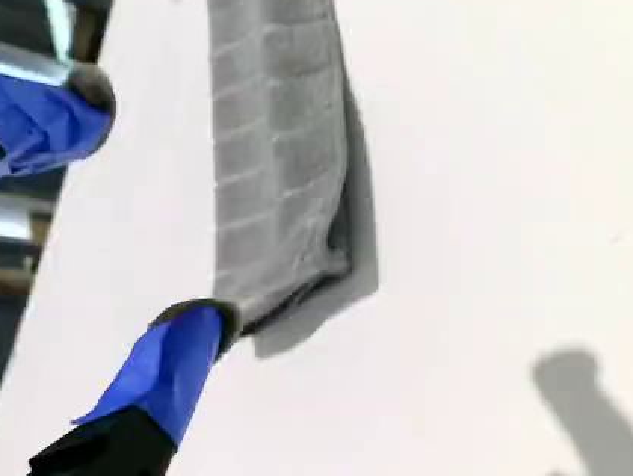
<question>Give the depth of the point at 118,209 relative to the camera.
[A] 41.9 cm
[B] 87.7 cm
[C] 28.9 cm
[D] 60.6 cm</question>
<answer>[D] 60.6 cm</answer>
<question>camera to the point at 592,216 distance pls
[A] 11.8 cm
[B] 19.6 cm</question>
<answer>[B] 19.6 cm</answer>
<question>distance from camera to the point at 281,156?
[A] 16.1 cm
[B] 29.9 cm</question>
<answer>[B] 29.9 cm</answer>
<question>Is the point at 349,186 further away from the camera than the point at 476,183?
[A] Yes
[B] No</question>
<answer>[A] Yes</answer>
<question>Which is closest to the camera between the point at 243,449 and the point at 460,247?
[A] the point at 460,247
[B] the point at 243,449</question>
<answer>[A] the point at 460,247</answer>
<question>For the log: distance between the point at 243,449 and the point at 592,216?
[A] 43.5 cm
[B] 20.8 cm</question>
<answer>[B] 20.8 cm</answer>
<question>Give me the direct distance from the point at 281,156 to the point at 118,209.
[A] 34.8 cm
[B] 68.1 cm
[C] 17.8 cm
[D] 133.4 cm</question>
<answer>[A] 34.8 cm</answer>
